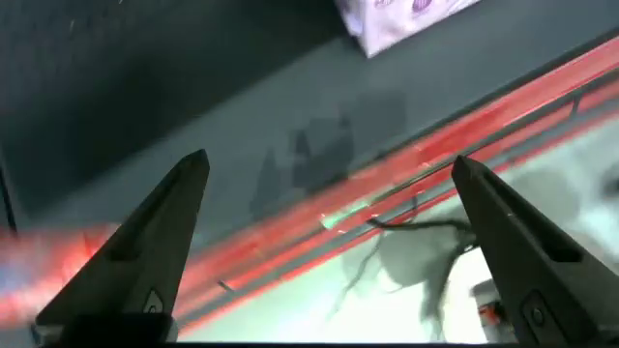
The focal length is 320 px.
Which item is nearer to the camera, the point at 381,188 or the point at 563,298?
the point at 563,298

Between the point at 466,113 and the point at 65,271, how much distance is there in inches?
13.60

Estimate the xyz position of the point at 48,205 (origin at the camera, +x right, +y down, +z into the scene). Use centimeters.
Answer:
(-33.0, 3.2, 40.2)

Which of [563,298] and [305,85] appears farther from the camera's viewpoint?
[305,85]

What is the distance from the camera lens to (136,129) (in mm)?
387

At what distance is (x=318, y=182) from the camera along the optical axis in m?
0.32

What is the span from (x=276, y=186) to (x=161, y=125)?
0.553ft

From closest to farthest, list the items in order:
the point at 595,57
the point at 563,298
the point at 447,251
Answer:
1. the point at 563,298
2. the point at 595,57
3. the point at 447,251

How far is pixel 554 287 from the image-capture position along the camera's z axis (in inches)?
2.93

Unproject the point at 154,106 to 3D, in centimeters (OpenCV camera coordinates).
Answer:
(-18.8, -8.9, 38.6)

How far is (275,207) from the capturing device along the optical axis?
32.3 cm

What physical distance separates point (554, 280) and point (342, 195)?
24.6cm

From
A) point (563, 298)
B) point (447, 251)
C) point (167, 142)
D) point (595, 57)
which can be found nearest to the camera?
point (563, 298)

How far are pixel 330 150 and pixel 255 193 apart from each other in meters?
0.09

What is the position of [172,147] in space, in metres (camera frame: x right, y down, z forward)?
(-0.159, -0.038, 0.370)

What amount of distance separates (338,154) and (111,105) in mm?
300

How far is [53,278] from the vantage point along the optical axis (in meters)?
0.21

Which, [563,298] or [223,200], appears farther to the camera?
[223,200]

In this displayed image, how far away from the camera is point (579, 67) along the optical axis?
0.29 metres

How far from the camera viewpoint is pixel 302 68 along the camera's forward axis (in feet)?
1.13

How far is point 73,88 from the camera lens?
418 millimetres

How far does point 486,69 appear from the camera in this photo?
11.46 inches

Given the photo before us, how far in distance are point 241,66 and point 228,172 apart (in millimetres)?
125
